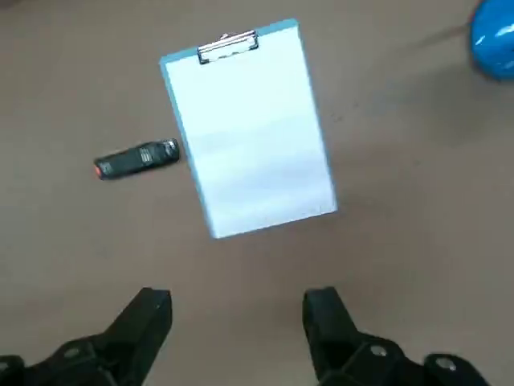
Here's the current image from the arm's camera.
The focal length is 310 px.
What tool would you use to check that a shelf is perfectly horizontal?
A spirit level
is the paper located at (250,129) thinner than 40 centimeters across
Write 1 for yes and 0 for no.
1
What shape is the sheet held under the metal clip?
Rectangle
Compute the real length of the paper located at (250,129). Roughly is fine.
31 centimeters.
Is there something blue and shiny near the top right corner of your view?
Yes, there is
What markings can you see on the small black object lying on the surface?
It has small pale markings on its dark body.
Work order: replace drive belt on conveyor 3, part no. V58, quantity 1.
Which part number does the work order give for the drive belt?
V58
